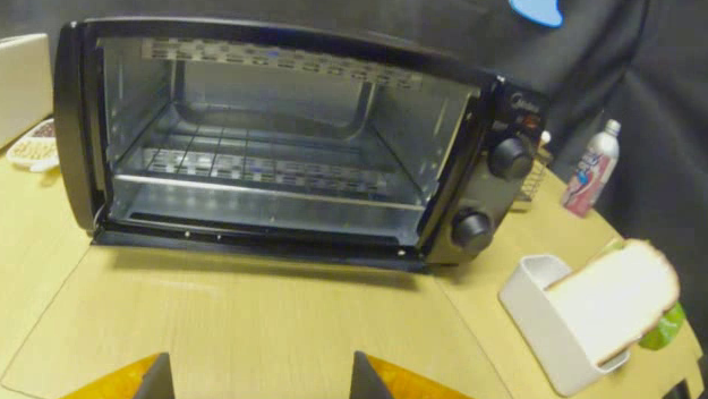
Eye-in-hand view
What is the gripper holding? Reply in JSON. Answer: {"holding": null}
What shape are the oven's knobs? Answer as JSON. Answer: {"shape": "round"}
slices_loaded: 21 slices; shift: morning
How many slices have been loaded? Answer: 21 slices have been loaded.
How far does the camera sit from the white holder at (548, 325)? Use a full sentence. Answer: The distance between the lens and the white holder at (548, 325) is 0.247m.
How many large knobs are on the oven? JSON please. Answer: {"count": 2}
